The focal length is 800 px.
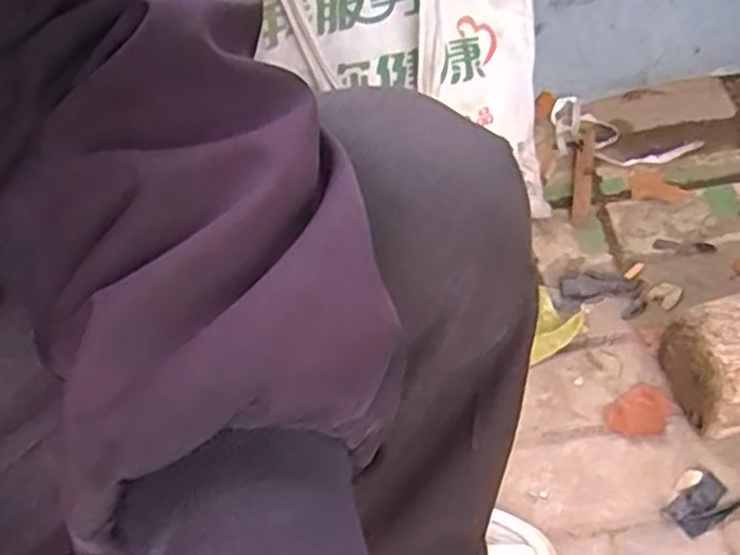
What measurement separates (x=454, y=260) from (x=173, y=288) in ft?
0.411

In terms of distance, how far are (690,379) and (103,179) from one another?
60.8 cm

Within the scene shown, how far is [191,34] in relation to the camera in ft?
0.837

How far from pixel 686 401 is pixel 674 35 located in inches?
21.25

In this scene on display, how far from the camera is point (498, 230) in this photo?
321 mm

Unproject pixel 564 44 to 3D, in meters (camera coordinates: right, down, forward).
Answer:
(0.251, -0.299, 1.024)

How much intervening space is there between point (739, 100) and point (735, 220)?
10.63 inches

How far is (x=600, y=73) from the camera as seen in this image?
1061 millimetres

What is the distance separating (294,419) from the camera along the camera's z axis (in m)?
0.205

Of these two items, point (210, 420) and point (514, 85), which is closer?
point (210, 420)

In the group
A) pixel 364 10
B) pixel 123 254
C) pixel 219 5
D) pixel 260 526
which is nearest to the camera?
pixel 260 526

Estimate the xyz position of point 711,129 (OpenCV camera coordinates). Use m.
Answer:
(0.458, -0.198, 1.047)

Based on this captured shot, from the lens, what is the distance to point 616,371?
80.9cm

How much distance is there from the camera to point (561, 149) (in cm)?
104.0

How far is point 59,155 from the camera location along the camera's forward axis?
0.247m

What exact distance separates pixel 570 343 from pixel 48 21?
0.671 meters

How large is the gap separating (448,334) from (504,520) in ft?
1.381

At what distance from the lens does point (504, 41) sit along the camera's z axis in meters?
0.877

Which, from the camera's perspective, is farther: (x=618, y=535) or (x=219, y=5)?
(x=618, y=535)

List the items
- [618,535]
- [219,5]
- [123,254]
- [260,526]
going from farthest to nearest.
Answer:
1. [618,535]
2. [219,5]
3. [123,254]
4. [260,526]

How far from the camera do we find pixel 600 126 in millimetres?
1046

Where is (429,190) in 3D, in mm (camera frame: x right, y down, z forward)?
(24, -34, 311)

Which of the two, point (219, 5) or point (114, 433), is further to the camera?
point (219, 5)
